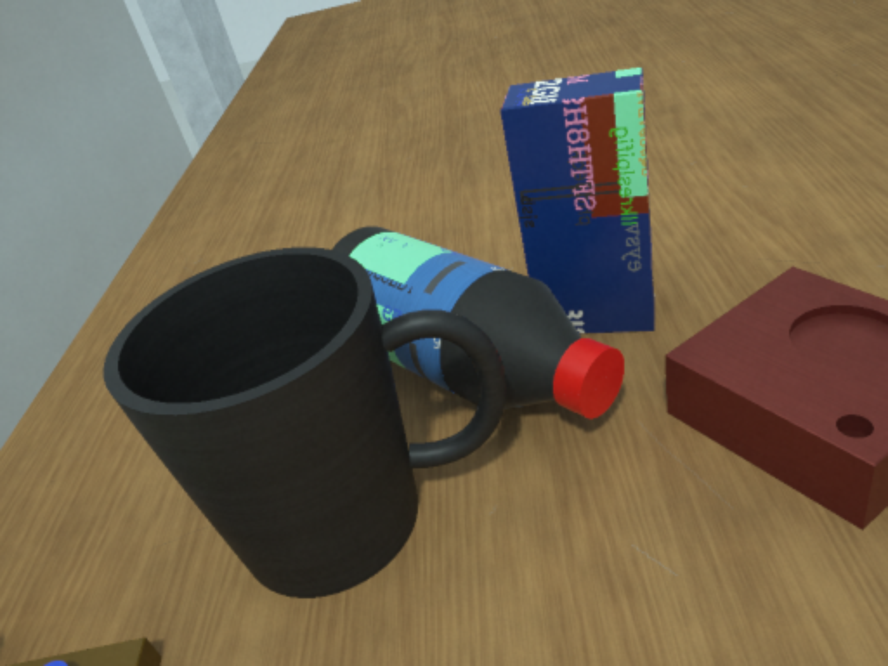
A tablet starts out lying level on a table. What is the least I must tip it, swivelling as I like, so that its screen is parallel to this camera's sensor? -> 55 degrees
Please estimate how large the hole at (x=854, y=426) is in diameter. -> 11 mm
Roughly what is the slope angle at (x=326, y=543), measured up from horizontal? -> 85 degrees
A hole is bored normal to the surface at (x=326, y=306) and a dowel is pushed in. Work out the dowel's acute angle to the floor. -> 4 degrees
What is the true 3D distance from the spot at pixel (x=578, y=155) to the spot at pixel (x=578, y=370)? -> 95 mm
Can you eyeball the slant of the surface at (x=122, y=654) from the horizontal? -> 0 degrees
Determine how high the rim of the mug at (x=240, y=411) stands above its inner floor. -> 102 mm
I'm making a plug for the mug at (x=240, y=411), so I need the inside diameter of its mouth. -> 83 mm
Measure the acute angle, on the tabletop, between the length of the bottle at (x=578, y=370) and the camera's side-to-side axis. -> 46 degrees
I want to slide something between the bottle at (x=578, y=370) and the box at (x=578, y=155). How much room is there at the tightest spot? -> 9 mm
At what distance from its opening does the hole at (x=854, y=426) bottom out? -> 7 mm
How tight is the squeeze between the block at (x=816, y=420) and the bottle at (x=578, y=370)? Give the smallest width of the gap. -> 16 mm
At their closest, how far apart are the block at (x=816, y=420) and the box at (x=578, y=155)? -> 42 mm
